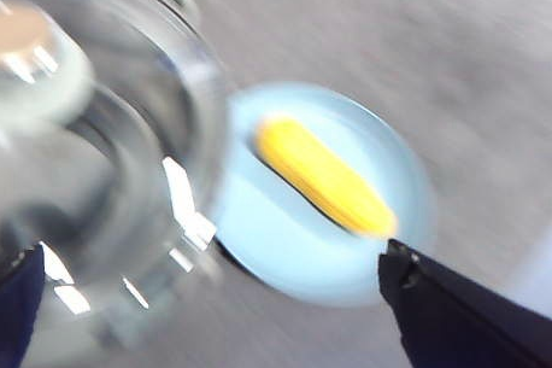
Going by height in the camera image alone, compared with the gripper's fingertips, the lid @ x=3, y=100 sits higher.
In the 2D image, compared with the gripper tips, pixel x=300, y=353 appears lower.
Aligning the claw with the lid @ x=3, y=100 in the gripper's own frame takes 0.103 m left and 0.000 m up.
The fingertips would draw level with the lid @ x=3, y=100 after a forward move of 0.143 m.
